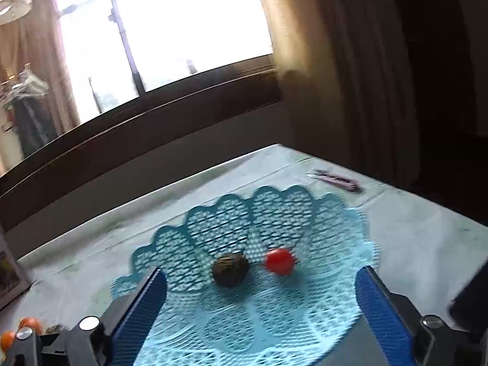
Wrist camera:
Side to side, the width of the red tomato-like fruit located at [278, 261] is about 0.027 m.
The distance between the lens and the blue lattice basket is 0.187 m.
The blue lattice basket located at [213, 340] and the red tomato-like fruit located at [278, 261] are 0.089 m apart.
